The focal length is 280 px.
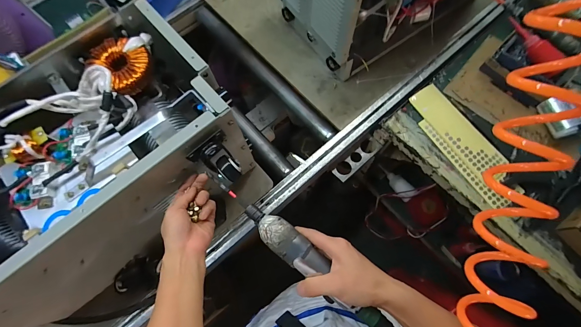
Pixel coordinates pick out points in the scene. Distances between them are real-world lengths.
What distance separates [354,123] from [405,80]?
0.20 m

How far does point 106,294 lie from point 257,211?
0.45 m

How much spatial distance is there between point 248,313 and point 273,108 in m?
0.71

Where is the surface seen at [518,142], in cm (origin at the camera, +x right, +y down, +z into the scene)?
(19.5, -1.8, 24.1)

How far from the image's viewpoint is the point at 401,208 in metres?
1.01

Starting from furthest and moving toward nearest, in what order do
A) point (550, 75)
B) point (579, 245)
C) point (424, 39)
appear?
point (424, 39) → point (550, 75) → point (579, 245)

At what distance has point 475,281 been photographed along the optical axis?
0.878 feet

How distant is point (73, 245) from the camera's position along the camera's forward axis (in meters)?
0.57

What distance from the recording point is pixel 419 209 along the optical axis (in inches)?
38.56

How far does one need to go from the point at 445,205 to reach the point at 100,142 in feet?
3.26

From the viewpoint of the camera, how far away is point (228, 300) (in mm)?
937

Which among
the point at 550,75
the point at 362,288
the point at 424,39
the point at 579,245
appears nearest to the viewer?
the point at 362,288

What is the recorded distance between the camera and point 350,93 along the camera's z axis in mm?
747

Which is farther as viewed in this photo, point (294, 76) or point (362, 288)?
point (294, 76)

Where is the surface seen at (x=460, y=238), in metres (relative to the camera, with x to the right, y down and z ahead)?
(0.551, 0.244, 0.910)

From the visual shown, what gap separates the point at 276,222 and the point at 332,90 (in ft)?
1.56

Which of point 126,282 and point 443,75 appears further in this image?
point 443,75

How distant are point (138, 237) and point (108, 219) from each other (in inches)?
3.19

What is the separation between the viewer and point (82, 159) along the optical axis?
461mm

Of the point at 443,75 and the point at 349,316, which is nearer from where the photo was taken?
the point at 349,316

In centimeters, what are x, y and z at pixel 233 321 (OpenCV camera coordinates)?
(-18.6, 51.8, 92.0)

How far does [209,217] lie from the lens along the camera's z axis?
1.474 feet

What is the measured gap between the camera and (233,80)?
52.61 inches
